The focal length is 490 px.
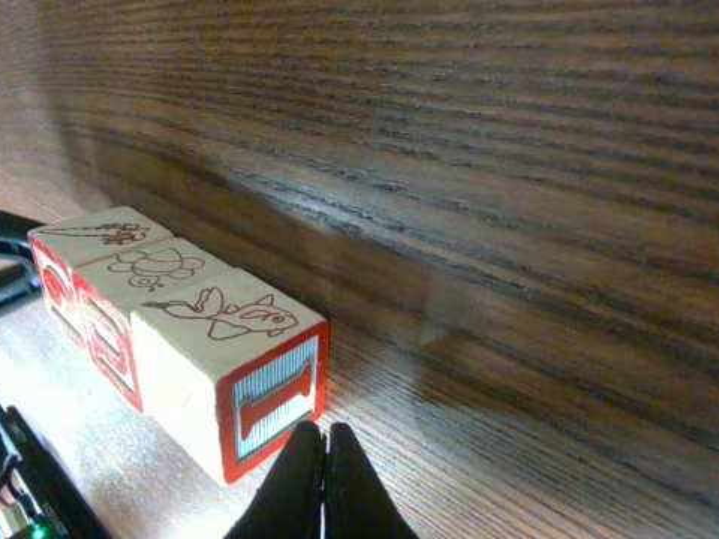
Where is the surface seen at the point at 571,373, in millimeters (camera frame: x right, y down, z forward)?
(31, 15, 73)

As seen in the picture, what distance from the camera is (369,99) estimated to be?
0.263 feet

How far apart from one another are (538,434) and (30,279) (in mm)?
157

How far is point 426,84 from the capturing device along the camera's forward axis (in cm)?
7.3

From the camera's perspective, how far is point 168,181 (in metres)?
0.13

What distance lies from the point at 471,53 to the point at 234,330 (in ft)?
0.21

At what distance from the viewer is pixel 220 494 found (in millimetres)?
181

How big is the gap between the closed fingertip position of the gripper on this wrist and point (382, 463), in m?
0.02

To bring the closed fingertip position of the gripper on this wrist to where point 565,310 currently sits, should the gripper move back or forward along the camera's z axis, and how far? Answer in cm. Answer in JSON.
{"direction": "back", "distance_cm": 2.4}

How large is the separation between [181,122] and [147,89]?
1.7 centimetres

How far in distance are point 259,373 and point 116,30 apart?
0.10m

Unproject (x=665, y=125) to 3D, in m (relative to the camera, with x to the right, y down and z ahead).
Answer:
(0.034, -0.016, 0.056)

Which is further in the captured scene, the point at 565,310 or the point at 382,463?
the point at 382,463

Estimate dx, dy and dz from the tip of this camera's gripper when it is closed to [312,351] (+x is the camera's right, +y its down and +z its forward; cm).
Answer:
(-0.2, -1.7, 0.8)

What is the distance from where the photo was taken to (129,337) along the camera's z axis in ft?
0.34

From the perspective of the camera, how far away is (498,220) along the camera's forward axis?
73 millimetres

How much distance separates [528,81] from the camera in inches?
2.52

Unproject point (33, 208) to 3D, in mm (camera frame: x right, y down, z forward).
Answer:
(-157, -29, 221)

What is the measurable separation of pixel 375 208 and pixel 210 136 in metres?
0.05

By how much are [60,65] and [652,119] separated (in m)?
0.17

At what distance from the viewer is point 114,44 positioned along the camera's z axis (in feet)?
0.41

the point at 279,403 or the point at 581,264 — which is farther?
the point at 279,403

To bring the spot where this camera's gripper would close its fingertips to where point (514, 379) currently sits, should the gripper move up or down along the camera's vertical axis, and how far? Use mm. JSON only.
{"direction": "up", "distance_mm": 17}

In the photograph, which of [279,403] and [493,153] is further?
[279,403]

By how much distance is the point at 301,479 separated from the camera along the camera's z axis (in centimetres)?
6.9
